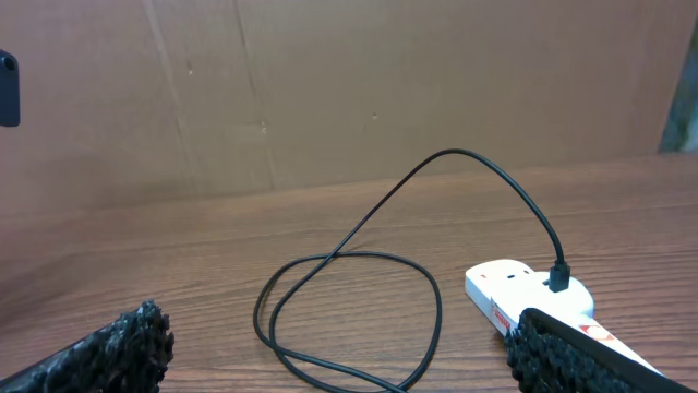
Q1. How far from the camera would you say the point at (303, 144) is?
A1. 616 millimeters.

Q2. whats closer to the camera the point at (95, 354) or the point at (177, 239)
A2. The point at (95, 354).

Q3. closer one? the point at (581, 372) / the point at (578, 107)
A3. The point at (581, 372).

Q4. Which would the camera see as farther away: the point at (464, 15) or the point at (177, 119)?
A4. The point at (177, 119).

